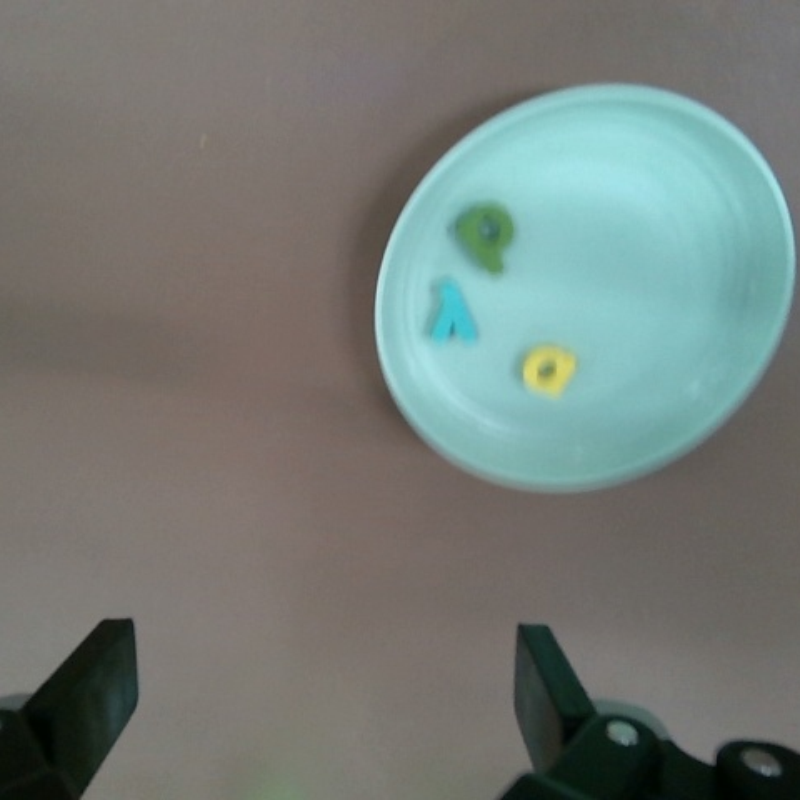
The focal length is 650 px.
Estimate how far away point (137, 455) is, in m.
0.380
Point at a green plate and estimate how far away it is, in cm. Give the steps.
Pixel: (605, 229)
Opposite edges: (388, 386), (780, 190)
Apparent size = √((780 - 388)² + (386 - 190)²) = 438 px
Real size ≈ 19.9 cm
Depth = focal length × real size / apparent size = 650 × 19.9 / 438 = 29.5 cm
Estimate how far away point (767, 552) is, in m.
0.405
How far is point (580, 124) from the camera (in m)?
0.287
